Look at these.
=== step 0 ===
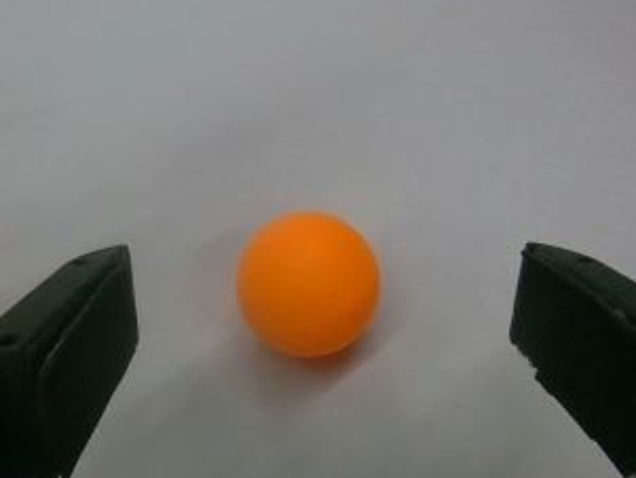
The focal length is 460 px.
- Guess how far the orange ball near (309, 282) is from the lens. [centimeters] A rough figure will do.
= 12
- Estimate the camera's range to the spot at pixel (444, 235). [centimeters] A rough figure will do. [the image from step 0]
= 17
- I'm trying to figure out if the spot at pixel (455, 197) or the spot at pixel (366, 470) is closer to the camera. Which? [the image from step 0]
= spot at pixel (366, 470)
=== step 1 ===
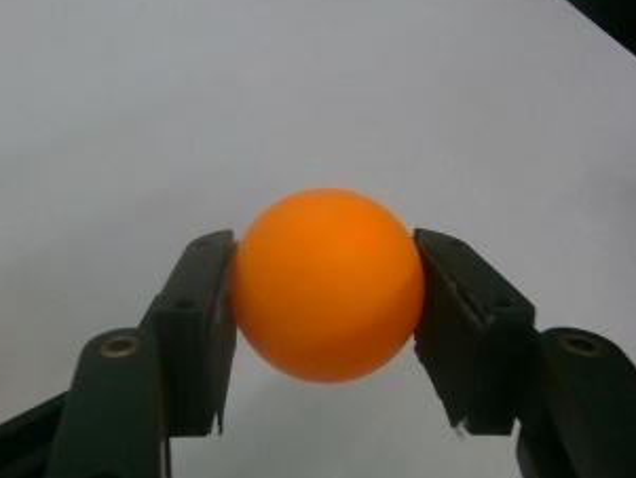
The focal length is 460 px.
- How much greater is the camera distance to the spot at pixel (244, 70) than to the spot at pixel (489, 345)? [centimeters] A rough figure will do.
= 21
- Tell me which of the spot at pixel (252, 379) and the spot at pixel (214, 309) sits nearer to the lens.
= spot at pixel (214, 309)
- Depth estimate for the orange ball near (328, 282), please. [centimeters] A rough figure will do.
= 8
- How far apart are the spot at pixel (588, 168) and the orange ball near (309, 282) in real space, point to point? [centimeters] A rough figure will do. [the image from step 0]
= 14
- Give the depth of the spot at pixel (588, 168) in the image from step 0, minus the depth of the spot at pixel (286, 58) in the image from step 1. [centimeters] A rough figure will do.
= -11
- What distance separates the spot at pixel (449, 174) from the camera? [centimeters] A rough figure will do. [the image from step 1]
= 29
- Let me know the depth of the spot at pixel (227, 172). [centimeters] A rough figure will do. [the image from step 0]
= 17
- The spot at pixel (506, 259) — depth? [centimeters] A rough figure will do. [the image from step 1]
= 27
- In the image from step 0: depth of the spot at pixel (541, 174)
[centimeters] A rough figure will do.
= 19
